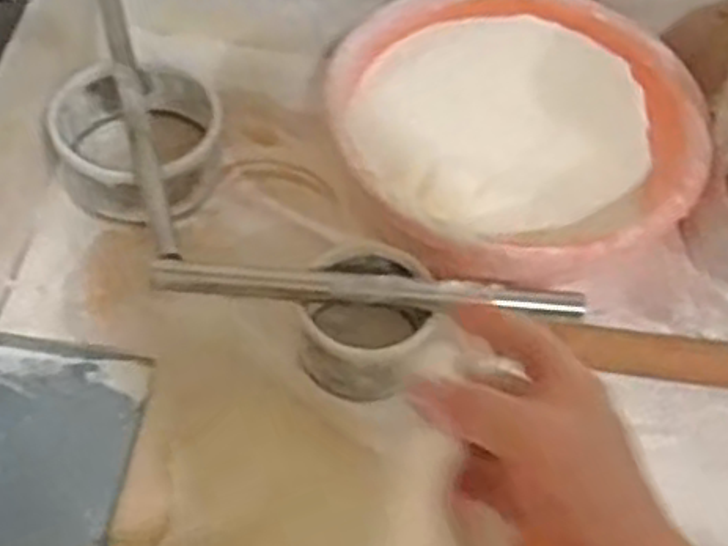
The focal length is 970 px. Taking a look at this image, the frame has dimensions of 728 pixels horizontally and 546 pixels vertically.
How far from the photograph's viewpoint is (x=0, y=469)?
627mm

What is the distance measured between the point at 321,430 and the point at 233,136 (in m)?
0.301

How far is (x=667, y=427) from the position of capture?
2.221ft

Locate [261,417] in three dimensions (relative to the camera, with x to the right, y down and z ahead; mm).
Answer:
(-71, 101, 663)

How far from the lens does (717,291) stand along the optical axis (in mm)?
775

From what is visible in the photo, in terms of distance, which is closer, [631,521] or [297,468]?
[631,521]

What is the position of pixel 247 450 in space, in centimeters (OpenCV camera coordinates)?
(-7.9, 12.1, 64.7)

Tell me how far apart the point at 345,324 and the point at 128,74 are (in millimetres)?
253

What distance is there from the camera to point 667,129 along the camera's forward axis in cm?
77.5

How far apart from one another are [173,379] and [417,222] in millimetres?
201

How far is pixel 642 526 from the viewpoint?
1.251 feet

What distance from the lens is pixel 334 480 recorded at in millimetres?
637

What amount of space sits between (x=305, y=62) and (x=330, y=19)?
49 millimetres

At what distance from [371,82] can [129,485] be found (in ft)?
1.135

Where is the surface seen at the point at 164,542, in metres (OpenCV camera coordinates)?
(-0.129, 0.173, 0.606)

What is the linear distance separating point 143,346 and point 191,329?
0.118 ft

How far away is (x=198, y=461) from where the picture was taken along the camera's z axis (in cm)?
63.9

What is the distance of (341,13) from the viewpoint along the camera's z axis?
0.852 m

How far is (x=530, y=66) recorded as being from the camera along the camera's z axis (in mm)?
815
